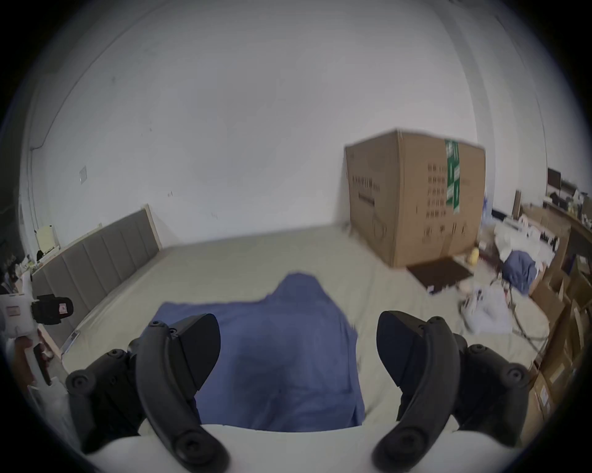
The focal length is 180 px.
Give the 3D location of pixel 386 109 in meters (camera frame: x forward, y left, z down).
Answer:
(0.864, -0.605, -0.848)

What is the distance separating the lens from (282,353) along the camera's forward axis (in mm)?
355

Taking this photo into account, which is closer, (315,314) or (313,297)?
(315,314)

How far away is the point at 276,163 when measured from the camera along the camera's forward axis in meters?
1.020

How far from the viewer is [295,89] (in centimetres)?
83.2

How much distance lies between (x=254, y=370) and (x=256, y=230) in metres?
0.944

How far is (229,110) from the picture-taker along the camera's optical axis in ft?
2.857

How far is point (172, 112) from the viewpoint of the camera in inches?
32.62

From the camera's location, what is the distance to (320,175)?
105.5cm

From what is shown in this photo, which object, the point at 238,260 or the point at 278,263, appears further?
the point at 238,260

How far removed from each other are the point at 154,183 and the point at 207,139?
1.827 feet

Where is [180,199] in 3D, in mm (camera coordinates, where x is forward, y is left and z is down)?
(1075, 835, -269)

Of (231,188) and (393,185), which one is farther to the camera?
(231,188)

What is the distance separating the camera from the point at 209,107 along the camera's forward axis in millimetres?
848

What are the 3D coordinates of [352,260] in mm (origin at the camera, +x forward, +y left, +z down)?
(708, -240, 99)

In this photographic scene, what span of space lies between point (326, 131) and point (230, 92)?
680 mm

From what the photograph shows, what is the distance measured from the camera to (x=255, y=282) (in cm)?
64.2

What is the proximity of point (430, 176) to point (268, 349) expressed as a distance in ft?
2.374

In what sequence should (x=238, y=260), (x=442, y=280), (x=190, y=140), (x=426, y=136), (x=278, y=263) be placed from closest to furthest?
(x=426, y=136) → (x=442, y=280) → (x=278, y=263) → (x=238, y=260) → (x=190, y=140)

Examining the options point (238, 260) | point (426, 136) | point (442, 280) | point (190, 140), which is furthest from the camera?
point (190, 140)

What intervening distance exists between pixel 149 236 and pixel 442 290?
1.738m

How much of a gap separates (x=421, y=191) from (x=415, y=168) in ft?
0.273

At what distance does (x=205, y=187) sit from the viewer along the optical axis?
1056 millimetres
